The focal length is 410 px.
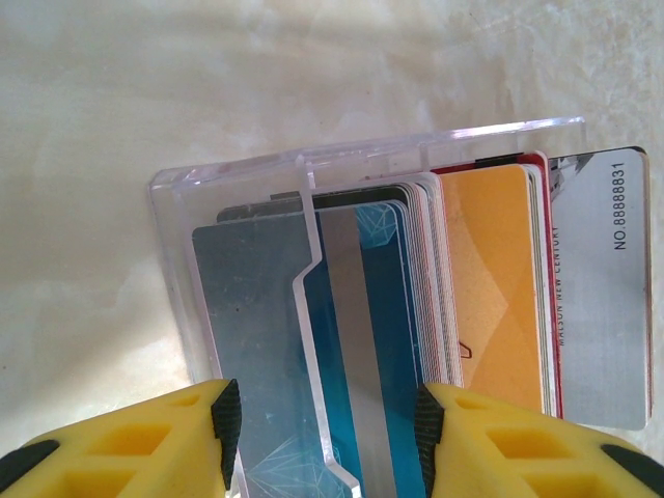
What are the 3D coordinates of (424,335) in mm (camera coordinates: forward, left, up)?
(92, -22, -19)

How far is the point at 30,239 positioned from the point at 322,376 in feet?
0.247

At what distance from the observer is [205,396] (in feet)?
0.262

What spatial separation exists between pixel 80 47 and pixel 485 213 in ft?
0.353

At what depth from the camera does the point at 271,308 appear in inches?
3.93

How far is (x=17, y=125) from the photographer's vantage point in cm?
9.1

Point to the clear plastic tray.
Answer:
[362,156]

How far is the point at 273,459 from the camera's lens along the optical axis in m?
0.111

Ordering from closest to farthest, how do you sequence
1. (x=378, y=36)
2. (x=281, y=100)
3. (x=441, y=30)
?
1. (x=281, y=100)
2. (x=378, y=36)
3. (x=441, y=30)

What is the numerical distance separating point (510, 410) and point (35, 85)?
0.123 meters

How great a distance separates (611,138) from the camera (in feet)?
1.056

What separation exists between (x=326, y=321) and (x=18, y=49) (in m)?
0.093

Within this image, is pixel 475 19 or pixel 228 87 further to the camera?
pixel 475 19

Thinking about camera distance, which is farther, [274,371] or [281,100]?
[281,100]

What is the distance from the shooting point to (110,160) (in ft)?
0.339

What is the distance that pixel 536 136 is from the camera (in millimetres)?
243

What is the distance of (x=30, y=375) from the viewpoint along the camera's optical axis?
0.095 m

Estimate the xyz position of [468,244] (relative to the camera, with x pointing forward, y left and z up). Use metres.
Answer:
(0.105, -0.037, 0.002)
